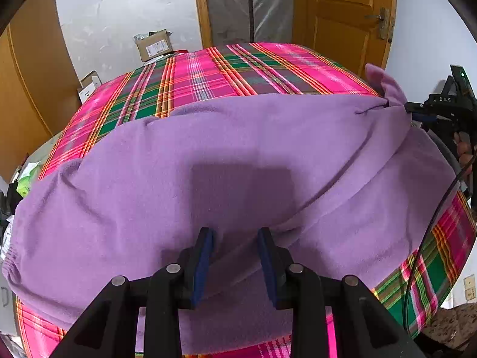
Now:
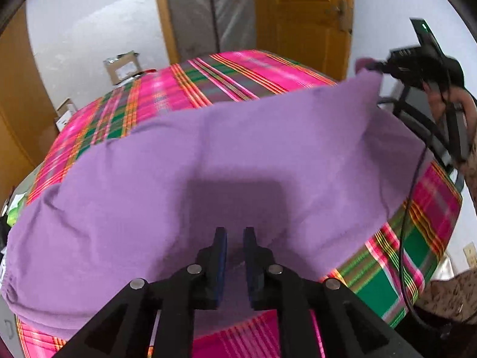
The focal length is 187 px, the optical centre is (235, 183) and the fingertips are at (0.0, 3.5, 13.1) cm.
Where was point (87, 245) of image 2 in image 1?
[108, 232]
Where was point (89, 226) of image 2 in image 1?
[113, 211]
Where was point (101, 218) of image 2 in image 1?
[130, 203]
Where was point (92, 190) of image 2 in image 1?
[120, 172]
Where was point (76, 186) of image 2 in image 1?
[100, 164]
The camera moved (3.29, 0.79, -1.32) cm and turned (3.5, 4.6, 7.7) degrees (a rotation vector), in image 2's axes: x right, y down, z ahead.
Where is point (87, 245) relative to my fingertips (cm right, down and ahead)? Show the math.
Same point in image 1: (108, 232)
Lens distortion: too large to triangulate
Depth ≈ 13.1 cm
Right of the camera ≈ -14.4 cm
Down from the camera ≈ 5.9 cm
From the fingertips = (right, down, depth) − fingertips = (-14.4, 5.9, 13.1) − (0.0, 3.5, 13.1) = (-14.4, 2.4, 0.0) cm
Would closing now pinch that exact spot? no
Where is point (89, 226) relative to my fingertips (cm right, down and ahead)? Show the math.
Same point in image 1: (113, 211)
Lens distortion: too large to triangulate
Depth ≈ 13.7 cm
Right of the camera ≈ -14.2 cm
Down from the camera ≈ 4.1 cm
From the fingertips = (right, down, depth) − fingertips = (-14.2, 4.1, 13.7) − (0.0, 3.5, 13.1) = (-14.2, 0.6, 0.6) cm
Would closing now pinch that exact spot? no
